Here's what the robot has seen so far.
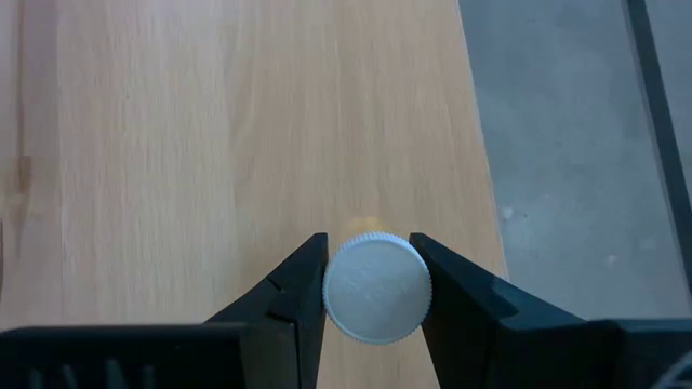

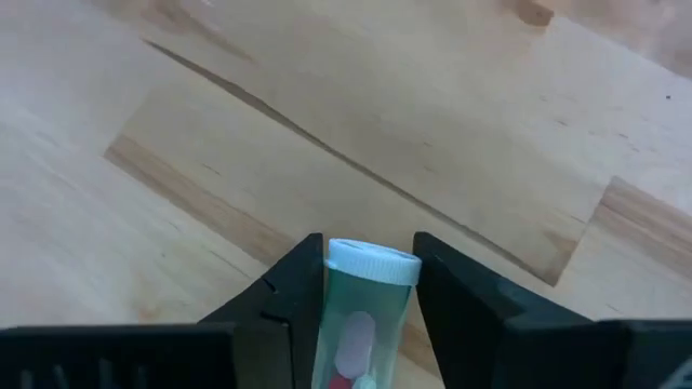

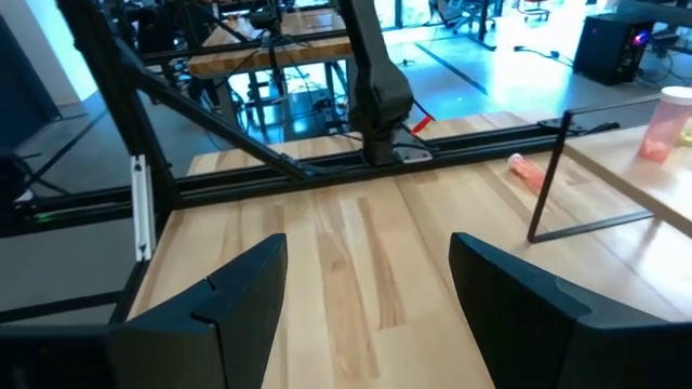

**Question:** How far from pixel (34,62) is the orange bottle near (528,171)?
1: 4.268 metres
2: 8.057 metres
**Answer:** 1

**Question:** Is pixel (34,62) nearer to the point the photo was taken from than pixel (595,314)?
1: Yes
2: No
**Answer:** 2

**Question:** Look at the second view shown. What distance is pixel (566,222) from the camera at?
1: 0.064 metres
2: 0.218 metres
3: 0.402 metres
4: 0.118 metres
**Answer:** 4

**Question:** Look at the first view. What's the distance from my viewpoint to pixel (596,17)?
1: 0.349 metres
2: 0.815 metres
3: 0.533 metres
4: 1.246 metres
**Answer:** 4

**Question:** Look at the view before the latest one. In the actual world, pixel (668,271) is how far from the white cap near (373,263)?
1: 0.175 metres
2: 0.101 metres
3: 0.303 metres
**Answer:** 2

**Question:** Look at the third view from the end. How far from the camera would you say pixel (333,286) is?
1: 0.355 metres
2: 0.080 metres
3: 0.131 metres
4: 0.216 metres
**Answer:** 2

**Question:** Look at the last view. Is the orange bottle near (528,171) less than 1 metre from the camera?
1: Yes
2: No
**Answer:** 1

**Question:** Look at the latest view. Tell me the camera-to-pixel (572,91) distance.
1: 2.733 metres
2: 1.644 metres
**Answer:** 1

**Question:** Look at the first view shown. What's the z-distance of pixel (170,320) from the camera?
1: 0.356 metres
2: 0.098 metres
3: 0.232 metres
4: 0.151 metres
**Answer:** 4

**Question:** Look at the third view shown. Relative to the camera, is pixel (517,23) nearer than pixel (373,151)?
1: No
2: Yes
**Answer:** 1

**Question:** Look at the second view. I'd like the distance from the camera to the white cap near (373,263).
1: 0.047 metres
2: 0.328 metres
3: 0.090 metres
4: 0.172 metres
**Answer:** 3

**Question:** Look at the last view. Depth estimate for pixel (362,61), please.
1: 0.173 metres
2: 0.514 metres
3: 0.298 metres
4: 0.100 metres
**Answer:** 2

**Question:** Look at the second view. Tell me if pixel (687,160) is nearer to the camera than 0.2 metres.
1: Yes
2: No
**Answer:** 1

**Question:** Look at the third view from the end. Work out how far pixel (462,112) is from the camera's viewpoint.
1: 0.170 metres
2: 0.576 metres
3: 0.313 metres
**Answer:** 1

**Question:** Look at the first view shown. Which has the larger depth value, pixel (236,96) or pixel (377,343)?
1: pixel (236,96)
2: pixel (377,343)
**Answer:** 1

